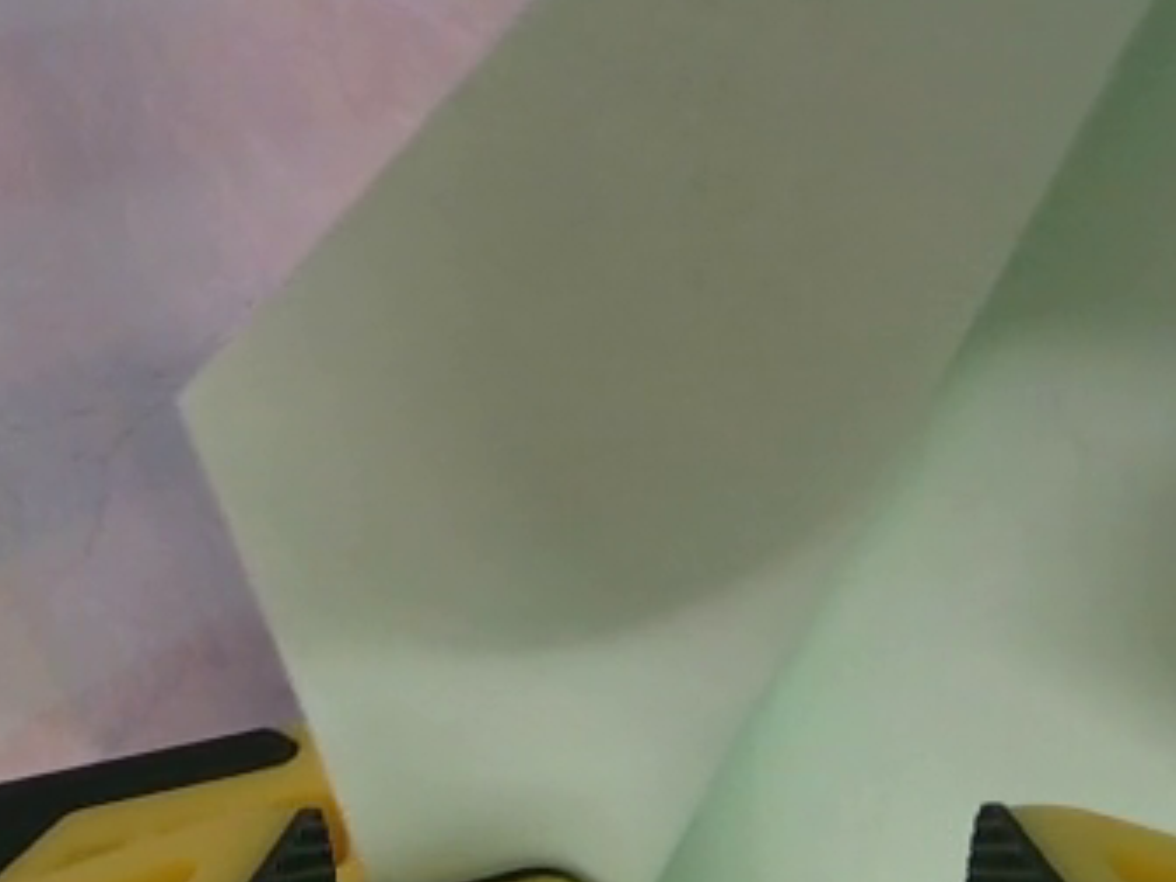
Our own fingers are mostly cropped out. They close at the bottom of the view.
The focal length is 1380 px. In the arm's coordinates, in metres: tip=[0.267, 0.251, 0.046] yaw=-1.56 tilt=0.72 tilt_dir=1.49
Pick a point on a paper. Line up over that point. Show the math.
Paper: pixel (670, 250)
Going straight down, the gripper lands at: (928, 637)
Gap right in the picture ≈ -0.016 m
Gap up in the picture ≈ 0.035 m
Picture right, in the arm's axes = (cos(yaw), sin(yaw)) = (cos(-1.56), sin(-1.56)) = (0.011, -1.000)
Picture up, in the arm's axes = (-sin(yaw), cos(yaw)) = (1.000, 0.011)
Move = gap right × picture right + gap up × picture up = -0.016 × (0.011, -1.000) + 0.035 × (1.000, 0.011) = (0.035, 0.016) m
Target = tip + move = (0.267, 0.251) + (0.035, 0.016) = (0.302, 0.267) m
Length of the move = √(0.035² + 0.016²) = 0.038 m
Lined up before moving (within 0.02 m)? 0.038 ≥ 0.02, so no
